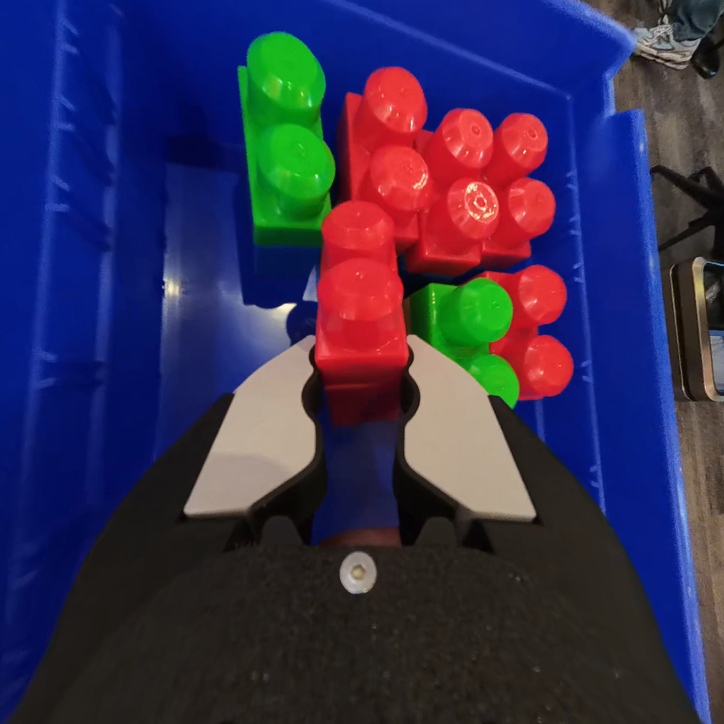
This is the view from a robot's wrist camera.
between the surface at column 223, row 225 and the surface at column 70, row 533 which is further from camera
surface at column 223, row 225
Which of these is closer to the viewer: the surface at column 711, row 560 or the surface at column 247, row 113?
surface at column 247, row 113
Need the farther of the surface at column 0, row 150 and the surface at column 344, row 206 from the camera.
surface at column 344, row 206
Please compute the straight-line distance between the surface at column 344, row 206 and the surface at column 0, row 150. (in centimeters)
8.4
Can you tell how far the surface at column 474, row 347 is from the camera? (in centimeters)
12.9
